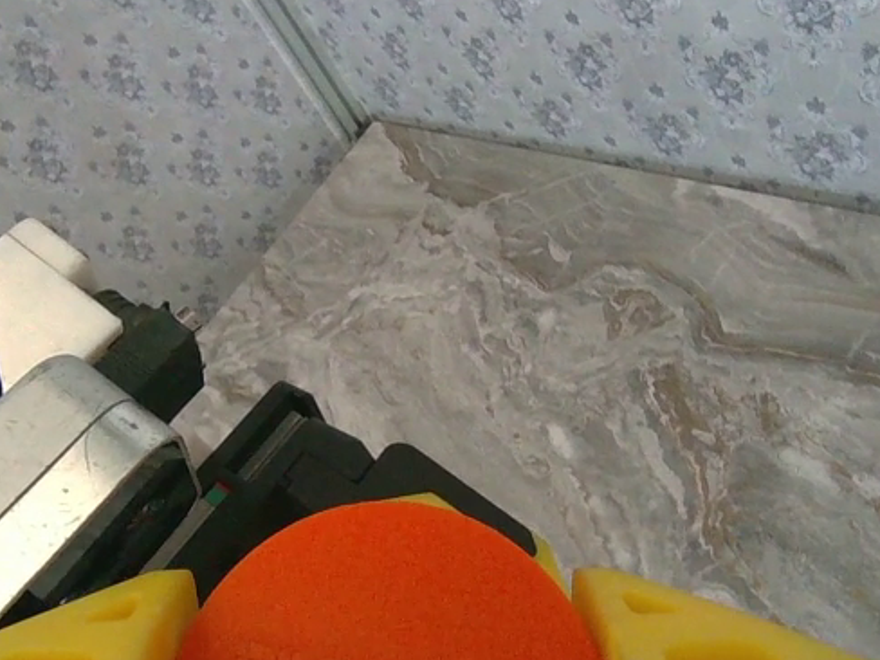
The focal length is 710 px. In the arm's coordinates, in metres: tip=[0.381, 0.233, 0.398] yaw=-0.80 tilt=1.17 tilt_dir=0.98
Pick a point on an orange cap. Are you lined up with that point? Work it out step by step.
Orange cap: at (388, 641)
Spot straight below the gripper: (380, 611)
Offset right in the picture ≈ 0.007 m
Offset up in the picture ≈ -0.008 m
Picture right, in the arm's axes = (cos(yaw), sin(yaw)) = (cos(-0.80), sin(-0.80)) = (0.697, -0.717)
Picture up, in the arm's axes = (-sin(yaw), cos(yaw)) = (0.717, 0.697)
Move = offset right × picture right + offset up × picture up = 0.007 × (0.697, -0.717) + (-0.008) × (0.717, 0.697) = (-0.001, -0.011) m
New position = tip + move = (0.381, 0.233) + (-0.001, -0.011) = (0.380, 0.222) m
Length of the move = √((-0.001)² + (-0.011)²) = 0.011 m
Lined up (within 0.02 m)? 0.011 < 0.02, so yes
